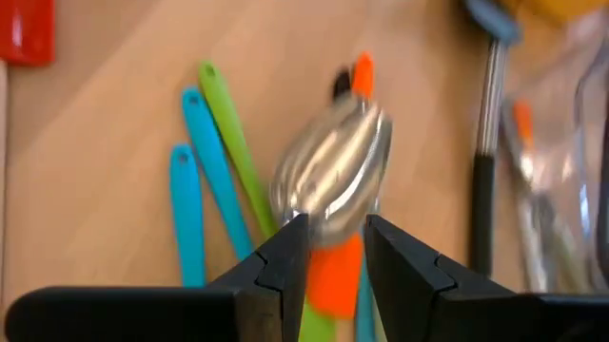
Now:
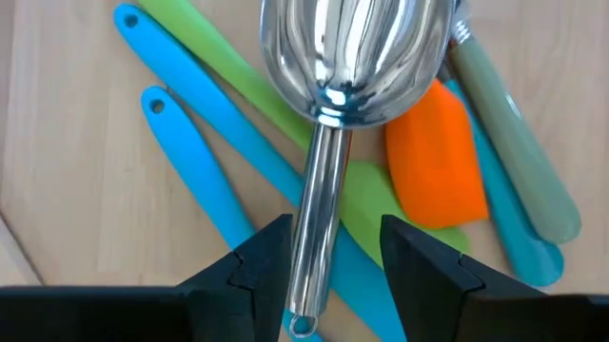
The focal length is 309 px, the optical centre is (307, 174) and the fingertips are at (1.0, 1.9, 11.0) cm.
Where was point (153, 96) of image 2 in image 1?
[184, 150]
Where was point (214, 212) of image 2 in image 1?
[185, 249]
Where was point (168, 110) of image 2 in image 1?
[189, 164]
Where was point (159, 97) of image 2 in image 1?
[187, 153]
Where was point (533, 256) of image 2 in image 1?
out of view
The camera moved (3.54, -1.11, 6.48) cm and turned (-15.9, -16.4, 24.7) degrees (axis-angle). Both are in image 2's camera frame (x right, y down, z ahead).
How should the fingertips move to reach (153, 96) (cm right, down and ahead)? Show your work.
Match in image 1: (184, 150)
Lens distortion: small
Corrected for the turn = (184, 150) rotated by (15.9, 16.4, -24.7) degrees = (257, 102)
Parallax in x = 257 - 153 = 104 px
Pixels from centre = 257 - 307 = -50 px
Depth = (focal length * move right - pixels from centre * move ahead) / parallax = (309 * 3.54 - (-50) * 6.48) / 104 = (1093.86 - (-324)) / 104 = 1417.86 / 104 = 13.6 cm
Right of the camera = (x - centre x) * depth / focal length = (153 - 307) * 13.6 / 309 = -6.8 cm
Down from the camera = (y - centre y) * depth / focal length = (96 - 174) * 13.6 / 309 = -3.4 cm
From the fingertips = (right, down, depth) - fingertips = (-6.8, -3.4, 13.6) - (1.0, 1.9, 11.0) = (-7.8, -5.3, 2.6) cm
Would closing now pinch that exact spot? no
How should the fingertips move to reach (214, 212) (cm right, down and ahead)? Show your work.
Match in image 1: (185, 249)
Lens distortion: small
Corrected for the turn = (185, 249) rotated by (15.9, 16.4, -24.7) degrees = (300, 184)
Parallax in x = 300 - 214 = 86 px
Pixels from centre = 300 - 307 = -7 px
Depth = (focal length * move right - pixels from centre * move ahead) / parallax = (309 * 3.54 - (-7) * 6.48) / 86 = (1093.86 - (-45.36)) / 86 = 1139.22 / 86 = 13.2 cm
Right of the camera = (x - centre x) * depth / focal length = (214 - 307) * 13.2 / 309 = -4.0 cm
Down from the camera = (y - centre y) * depth / focal length = (212 - 174) * 13.2 / 309 = 1.6 cm
From the fingertips = (right, down, depth) - fingertips = (-4.0, 1.6, 13.2) - (1.0, 1.9, 11.0) = (-5.0, -0.3, 2.2) cm
Would closing now pinch that exact spot? no
